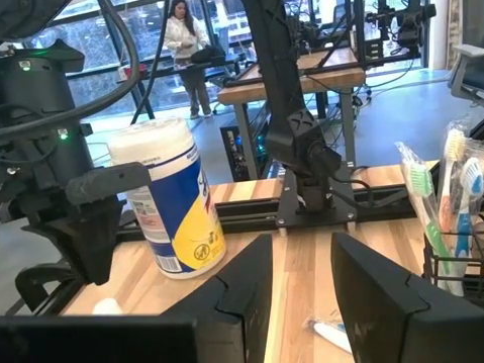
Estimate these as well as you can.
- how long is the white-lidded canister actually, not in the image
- 22.0 cm
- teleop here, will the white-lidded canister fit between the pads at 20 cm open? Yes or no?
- yes
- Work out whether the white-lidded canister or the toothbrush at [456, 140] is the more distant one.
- the white-lidded canister
